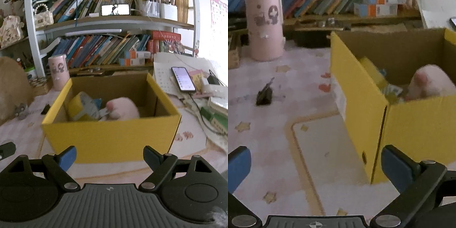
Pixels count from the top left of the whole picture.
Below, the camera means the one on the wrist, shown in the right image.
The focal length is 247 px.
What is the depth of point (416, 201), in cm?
6.8
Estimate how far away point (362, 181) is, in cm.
28.5
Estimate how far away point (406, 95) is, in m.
0.401
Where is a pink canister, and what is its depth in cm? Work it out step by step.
Position in the image: (264, 25)
Opposite edges: (247, 26), (283, 24)
Apparent span = √((283 - 247)² + (26 - 24)²) = 36 px
Actual span ≈ 8.5 cm
Distance from the camera = focal length · actual span / apparent span = 247 · 8.5 / 36 = 58.3 cm
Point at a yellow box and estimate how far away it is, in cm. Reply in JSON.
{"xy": [431, 123], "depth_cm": 23.8}
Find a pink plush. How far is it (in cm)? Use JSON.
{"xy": [434, 85], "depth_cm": 34.3}
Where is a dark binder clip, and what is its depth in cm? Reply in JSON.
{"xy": [265, 93], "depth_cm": 43.7}
